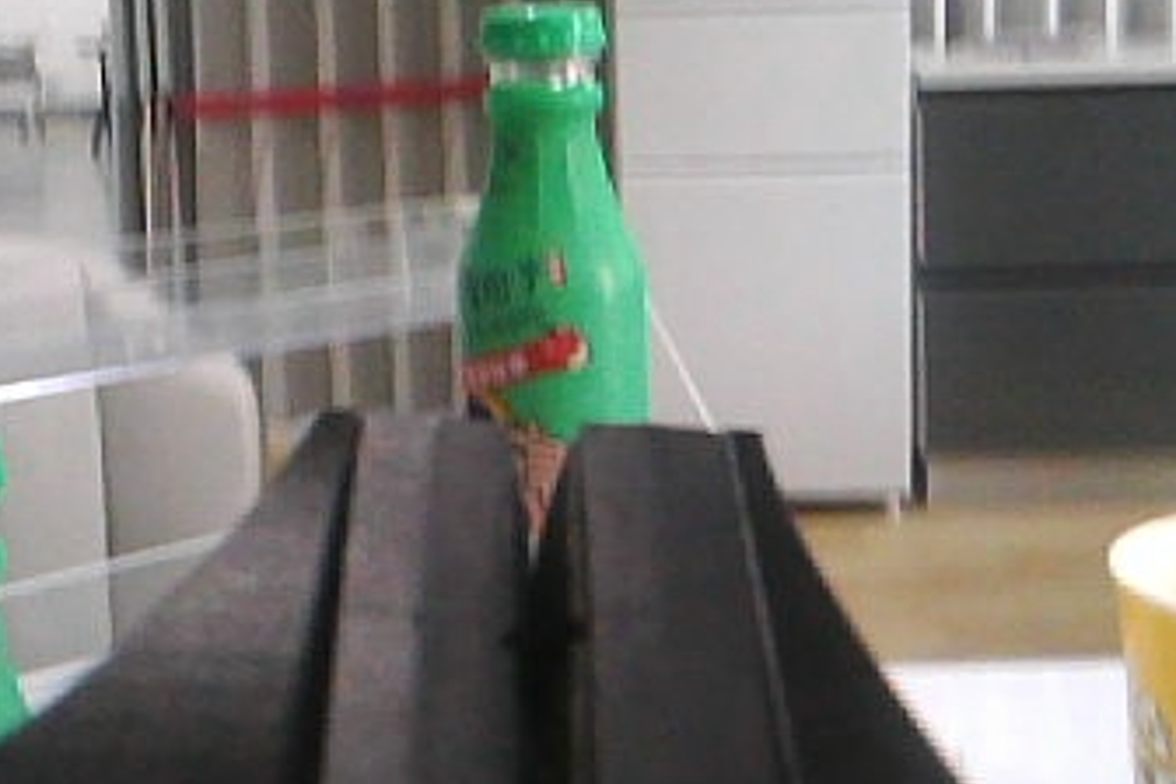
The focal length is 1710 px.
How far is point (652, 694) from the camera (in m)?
0.08
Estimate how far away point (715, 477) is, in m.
0.11
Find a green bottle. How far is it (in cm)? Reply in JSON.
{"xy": [551, 264], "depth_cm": 56.2}
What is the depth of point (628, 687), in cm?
8.4
